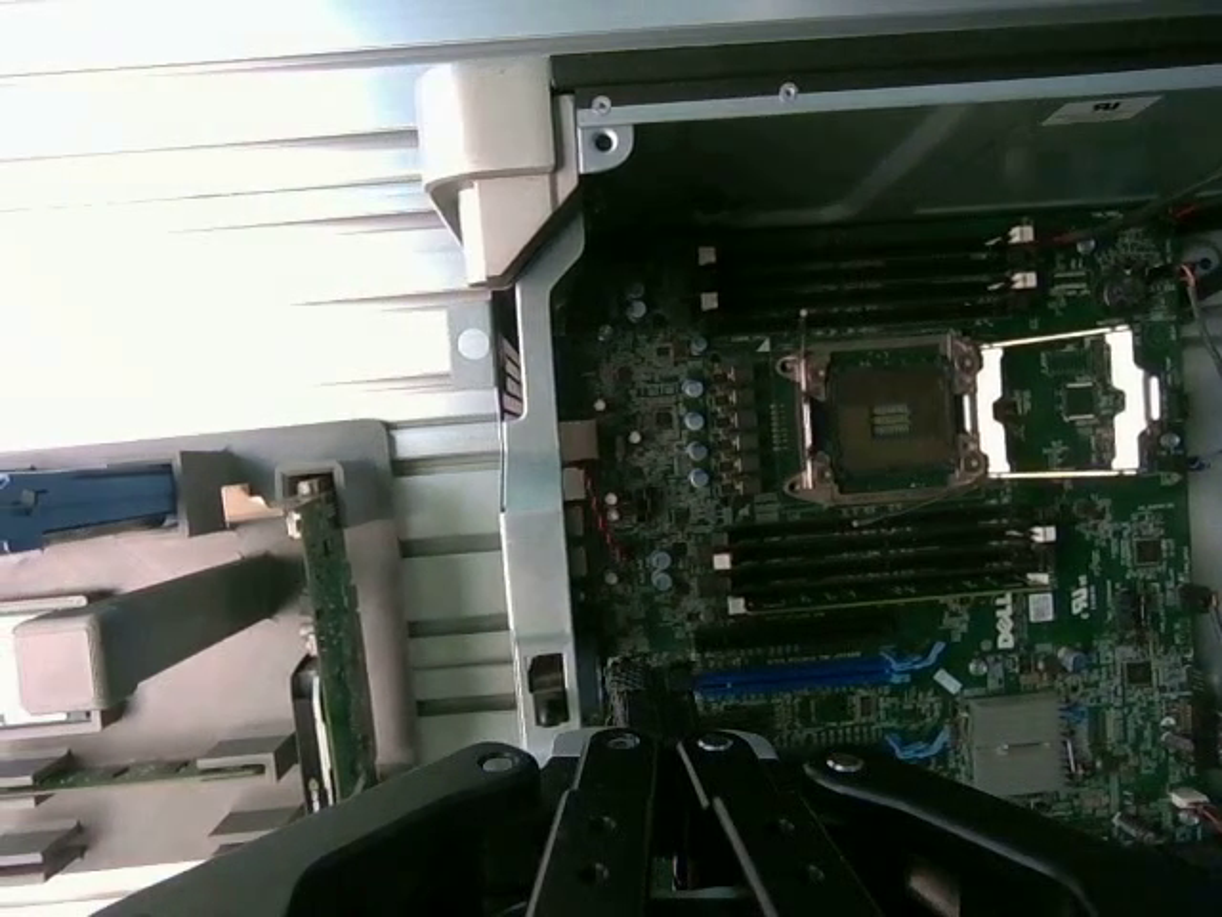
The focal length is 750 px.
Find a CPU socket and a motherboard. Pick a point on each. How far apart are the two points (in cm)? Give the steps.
CPU socket: at (884, 405), depth ≈ 34.7 cm
Motherboard: at (875, 488), depth ≈ 34.9 cm
Offset across the image ≈ 3.8 cm
Depth offset = 34.9 − 34.7 = 0.2 cm
Distance = √(offset across the image² + depth offset²) = √(3.8² + 0.2²) = 3.8 cm
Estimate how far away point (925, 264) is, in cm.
34.5
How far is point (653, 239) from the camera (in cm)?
34.2
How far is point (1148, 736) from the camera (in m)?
0.357
